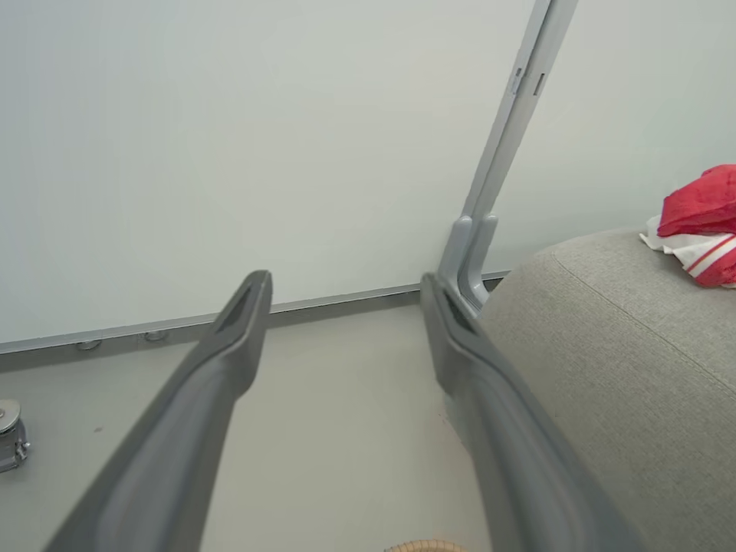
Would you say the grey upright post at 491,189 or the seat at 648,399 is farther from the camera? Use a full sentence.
Of the grey upright post at 491,189 and the seat at 648,399, the one farther from the camera is the grey upright post.

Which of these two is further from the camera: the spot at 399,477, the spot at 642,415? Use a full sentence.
Between the spot at 399,477 and the spot at 642,415, the object deeper in the scene is the spot at 399,477.

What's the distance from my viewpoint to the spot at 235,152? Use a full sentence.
The spot at 235,152 is at a depth of 51.9 cm.

